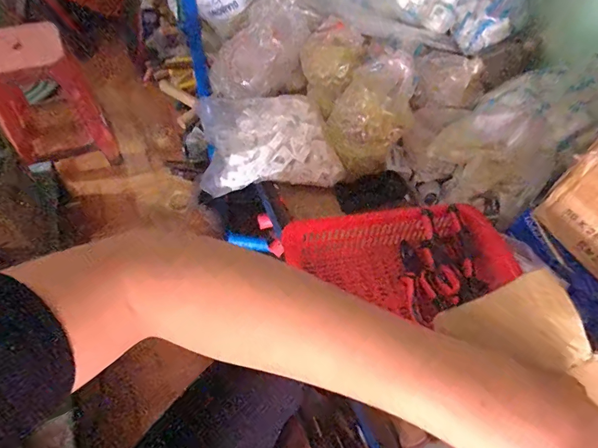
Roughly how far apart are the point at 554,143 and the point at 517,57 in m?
0.222

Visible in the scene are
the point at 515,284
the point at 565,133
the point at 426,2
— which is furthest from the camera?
the point at 426,2

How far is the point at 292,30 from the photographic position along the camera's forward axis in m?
0.683

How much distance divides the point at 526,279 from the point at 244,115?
0.494 m

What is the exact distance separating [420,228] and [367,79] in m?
0.226

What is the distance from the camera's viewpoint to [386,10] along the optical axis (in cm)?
62.0

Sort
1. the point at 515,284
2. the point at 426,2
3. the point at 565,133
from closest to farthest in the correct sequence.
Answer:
the point at 515,284 → the point at 565,133 → the point at 426,2

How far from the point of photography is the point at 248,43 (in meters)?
0.699

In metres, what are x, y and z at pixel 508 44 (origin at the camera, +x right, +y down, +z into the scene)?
(0.342, -0.293, 0.643)

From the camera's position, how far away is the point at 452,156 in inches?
23.54

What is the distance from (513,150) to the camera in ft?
1.725

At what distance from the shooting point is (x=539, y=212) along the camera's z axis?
0.459 m

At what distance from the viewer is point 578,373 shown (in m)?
0.312

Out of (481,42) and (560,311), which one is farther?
(481,42)

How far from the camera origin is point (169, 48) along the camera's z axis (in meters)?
1.548

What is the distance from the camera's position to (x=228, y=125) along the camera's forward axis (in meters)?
0.664

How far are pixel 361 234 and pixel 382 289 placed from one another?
0.264ft

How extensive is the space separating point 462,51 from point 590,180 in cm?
33.6

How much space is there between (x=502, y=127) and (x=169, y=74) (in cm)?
143.9

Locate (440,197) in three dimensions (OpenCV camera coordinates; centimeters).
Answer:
(20.9, -4.0, 58.1)

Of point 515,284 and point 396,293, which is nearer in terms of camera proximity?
point 515,284

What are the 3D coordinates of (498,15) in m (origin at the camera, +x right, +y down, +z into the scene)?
(0.311, -0.325, 0.614)
